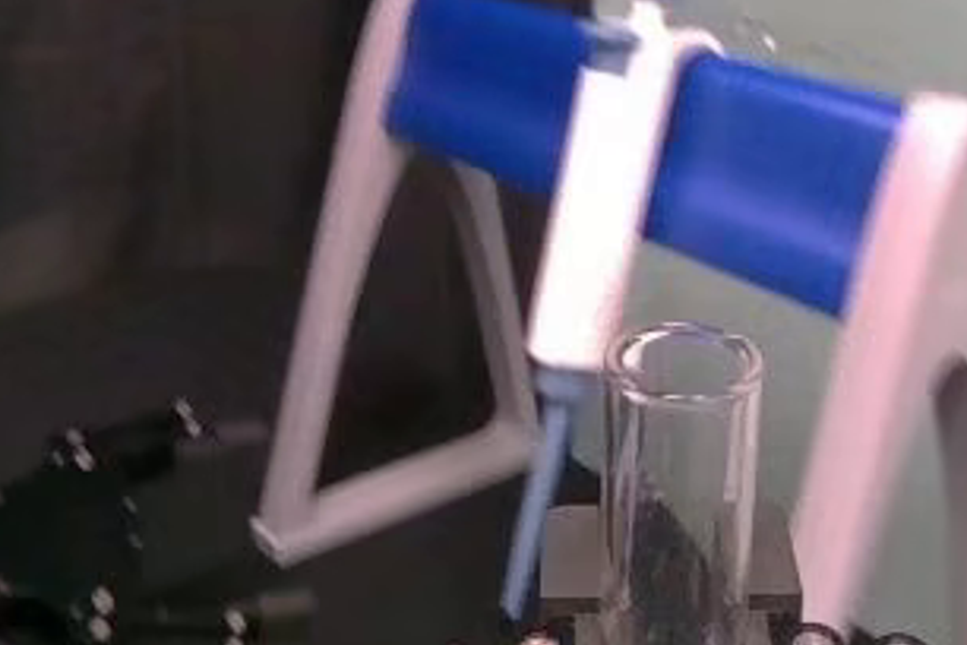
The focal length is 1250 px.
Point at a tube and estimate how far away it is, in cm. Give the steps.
Location: (693, 535)
Endpoints: (609, 559), (748, 565)
Apparent size = √((748 − 609)² + (565 − 559)²) = 139 px
True size ≈ 1.6 cm
Distance = focal length × true size / apparent size = 1250 × 1.6 / 139 = 14.4 cm
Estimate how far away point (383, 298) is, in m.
0.997
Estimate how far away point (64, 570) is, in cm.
40.1
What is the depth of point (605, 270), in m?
0.426
